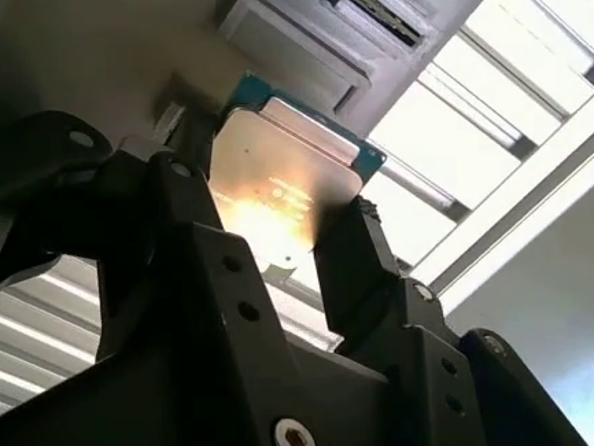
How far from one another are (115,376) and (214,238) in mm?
30

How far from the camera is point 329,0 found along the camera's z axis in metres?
0.190

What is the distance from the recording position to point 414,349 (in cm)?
9.7

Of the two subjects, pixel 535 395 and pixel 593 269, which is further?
pixel 593 269

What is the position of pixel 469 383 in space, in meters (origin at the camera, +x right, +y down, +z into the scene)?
(0.029, 0.027, 0.094)

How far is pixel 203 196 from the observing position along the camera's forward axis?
10.9 cm

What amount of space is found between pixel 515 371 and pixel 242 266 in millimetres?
60

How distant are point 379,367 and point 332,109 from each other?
12.4 centimetres

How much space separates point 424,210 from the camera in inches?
10.05

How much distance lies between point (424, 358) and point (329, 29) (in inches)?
5.55

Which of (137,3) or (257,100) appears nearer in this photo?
(257,100)

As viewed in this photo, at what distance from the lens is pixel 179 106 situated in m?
0.200

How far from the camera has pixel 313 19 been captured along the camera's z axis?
19.6 cm

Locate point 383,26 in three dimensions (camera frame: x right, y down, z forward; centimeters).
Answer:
(2.8, -6.5, 17.9)

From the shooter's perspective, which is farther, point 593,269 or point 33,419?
point 593,269

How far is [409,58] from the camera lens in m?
0.184

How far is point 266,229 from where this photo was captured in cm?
14.9

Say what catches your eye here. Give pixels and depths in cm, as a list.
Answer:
- cpu (280, 179): 14.2 cm
